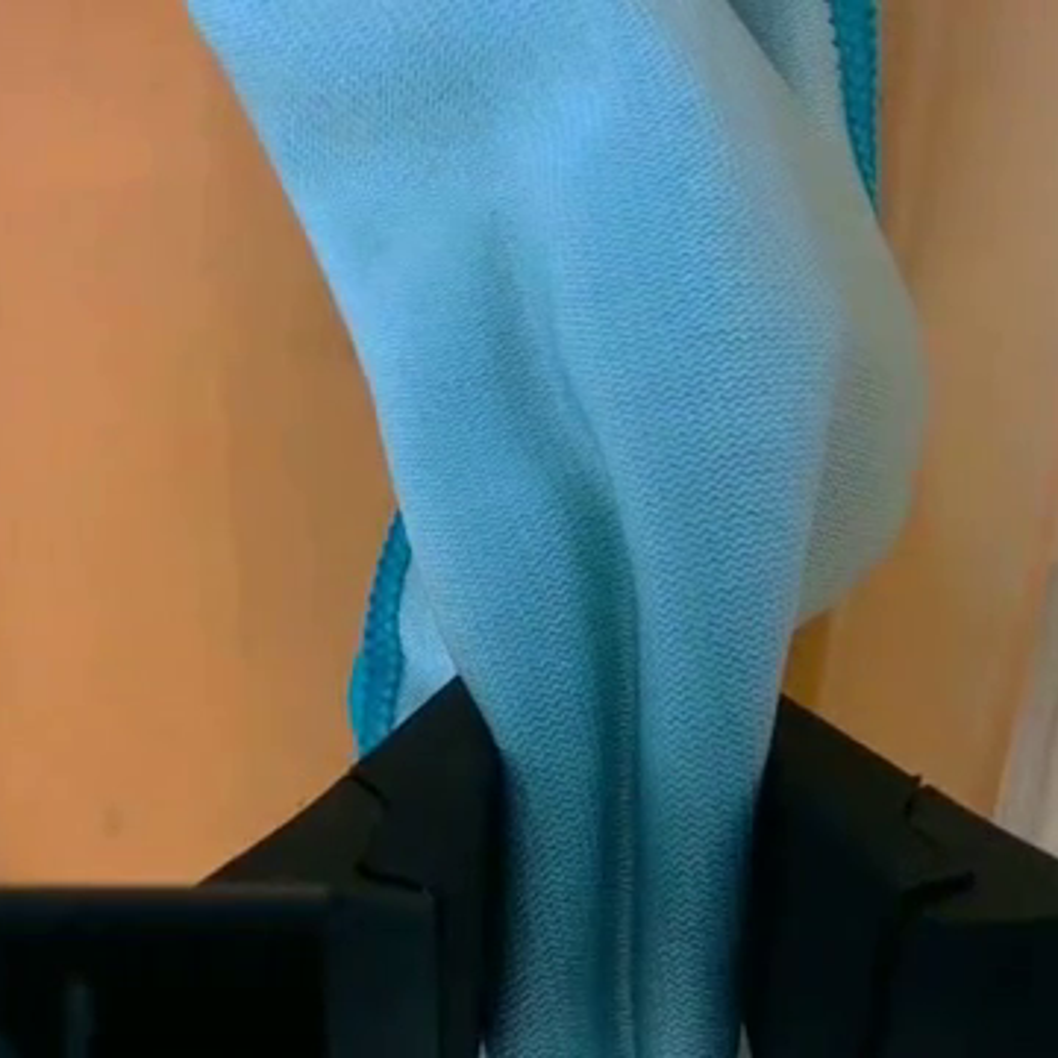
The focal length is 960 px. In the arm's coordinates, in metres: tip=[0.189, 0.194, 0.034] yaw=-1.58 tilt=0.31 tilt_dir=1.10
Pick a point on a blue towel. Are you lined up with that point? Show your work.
Blue towel: pixel (606, 383)
Going straight down, the gripper lands at: (613, 706)
Offset right in the picture ≈ 0.003 m
Offset up in the picture ≈ 0.037 m
Picture right, in the arm's axes = (cos(yaw), sin(yaw)) = (cos(-1.58), sin(-1.58)) = (-0.009, -1.000)
Picture up, in the arm's axes = (-sin(yaw), cos(yaw)) = (1.000, -0.009)
Move = offset right × picture right + offset up × picture up = 0.003 × (-0.009, -1.000) + 0.037 × (1.000, -0.009) = (0.037, -0.003) m
Goal = tip + move = (0.189, 0.194) + (0.037, -0.003) = (0.226, 0.191) m
Distance to move = √(0.037² + (-0.003)²) = 0.037 m
Lined up (within 0.02 m)? 0.037 ≥ 0.02, so no
